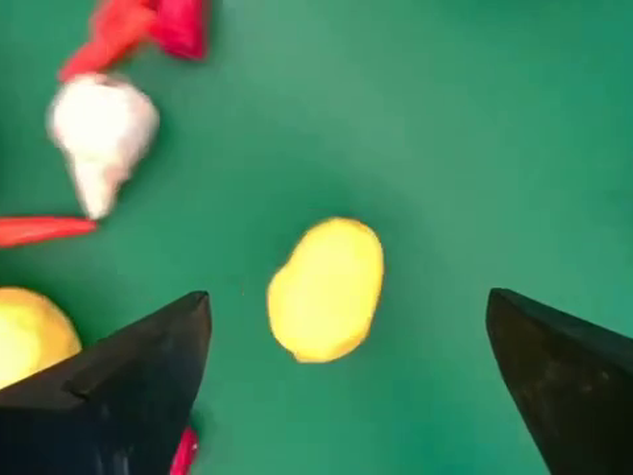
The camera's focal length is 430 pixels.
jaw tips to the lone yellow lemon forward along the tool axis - 7.8 cm
